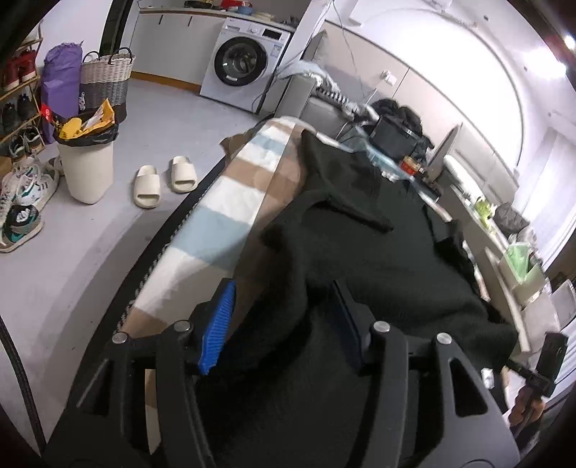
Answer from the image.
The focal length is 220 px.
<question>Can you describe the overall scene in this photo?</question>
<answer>A gripper with blue and black tips is held over a large piece of dark clothing spread out in a tilted, wide-angle view of a room. Footwear, a bin and a basket can be seen on the left, with a household appliance further back. Various items are cluttered along the right side.</answer>
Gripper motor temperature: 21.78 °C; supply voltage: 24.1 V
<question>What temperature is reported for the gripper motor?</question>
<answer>21.78 °C</answer>
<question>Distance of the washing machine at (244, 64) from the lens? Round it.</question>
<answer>177 centimetres.</answer>
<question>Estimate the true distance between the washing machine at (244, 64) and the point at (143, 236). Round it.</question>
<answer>196 centimetres.</answer>
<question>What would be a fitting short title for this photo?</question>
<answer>Dark garment in a cluttered room</answer>
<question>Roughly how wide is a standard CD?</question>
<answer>A standard CD is about 12 centimetres across.</answer>
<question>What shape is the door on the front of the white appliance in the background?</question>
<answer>The door is round.</answer>
